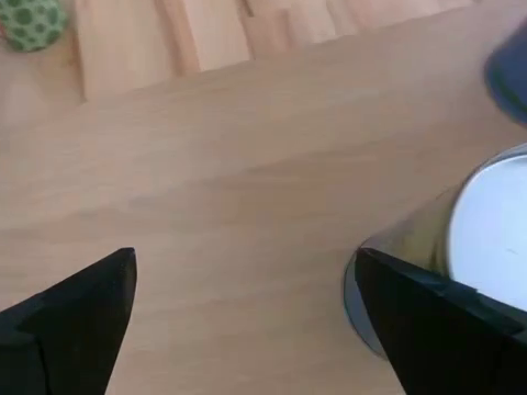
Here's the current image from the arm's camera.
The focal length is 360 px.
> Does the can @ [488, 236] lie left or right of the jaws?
right
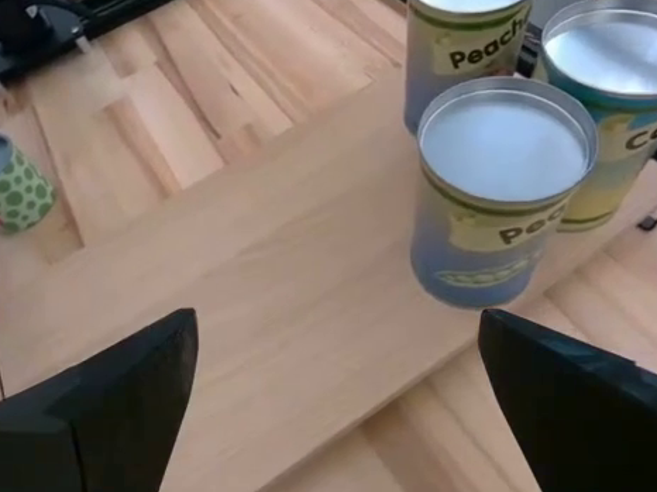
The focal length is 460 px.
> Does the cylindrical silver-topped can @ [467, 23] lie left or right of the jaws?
right
